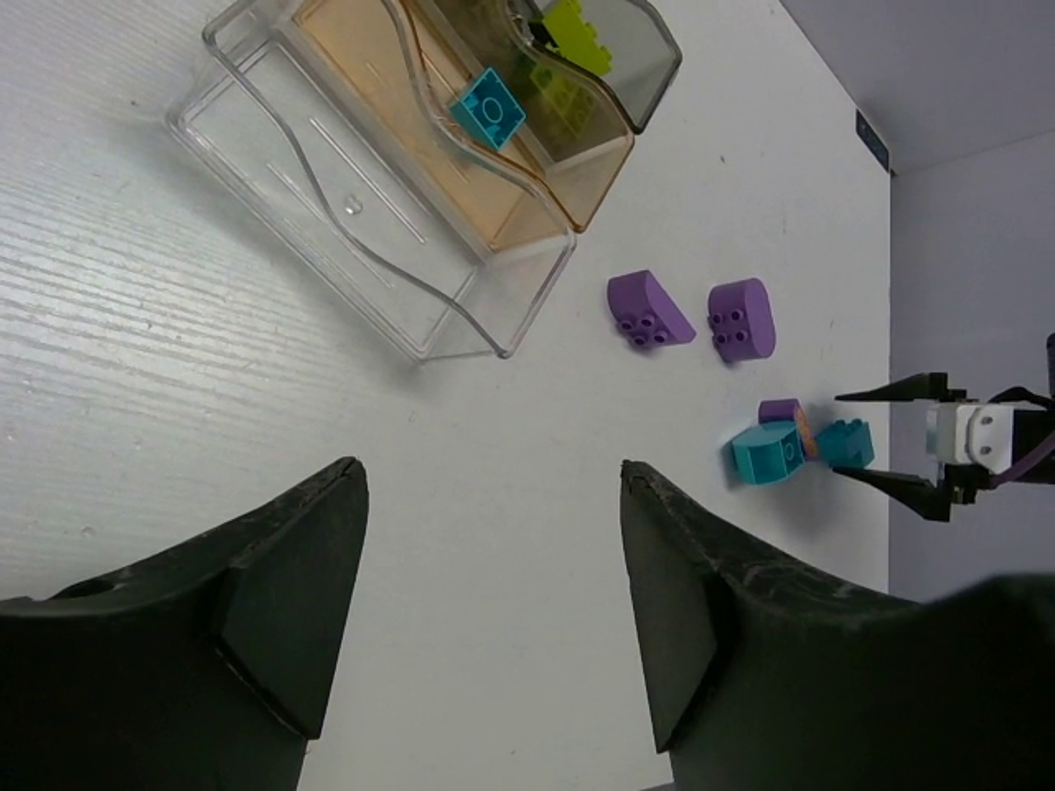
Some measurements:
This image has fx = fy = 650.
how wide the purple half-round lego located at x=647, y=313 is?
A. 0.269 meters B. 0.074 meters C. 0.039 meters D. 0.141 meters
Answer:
C
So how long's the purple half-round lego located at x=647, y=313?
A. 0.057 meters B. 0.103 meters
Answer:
A
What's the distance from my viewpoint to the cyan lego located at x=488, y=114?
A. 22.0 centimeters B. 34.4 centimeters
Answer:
B
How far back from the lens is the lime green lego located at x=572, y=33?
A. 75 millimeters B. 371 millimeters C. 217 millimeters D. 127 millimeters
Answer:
B
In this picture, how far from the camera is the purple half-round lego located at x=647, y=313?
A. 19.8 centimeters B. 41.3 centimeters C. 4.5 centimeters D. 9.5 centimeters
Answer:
B
